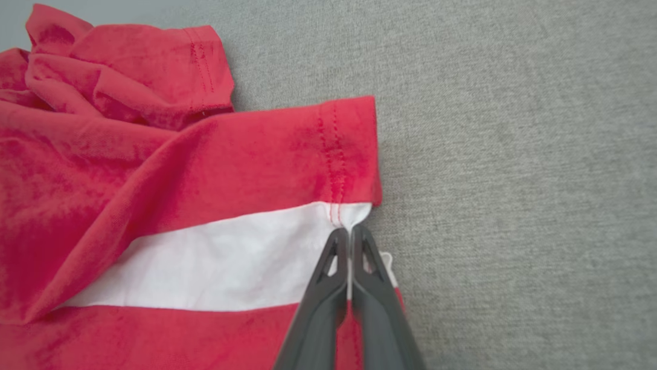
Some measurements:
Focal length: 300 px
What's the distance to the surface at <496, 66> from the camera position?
About 5 inches
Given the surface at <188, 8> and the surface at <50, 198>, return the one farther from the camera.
The surface at <188, 8>
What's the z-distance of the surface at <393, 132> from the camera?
About 5 inches
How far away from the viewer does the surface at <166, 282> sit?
About 5 inches
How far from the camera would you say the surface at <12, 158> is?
About 6 inches
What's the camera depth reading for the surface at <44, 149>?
About 6 inches
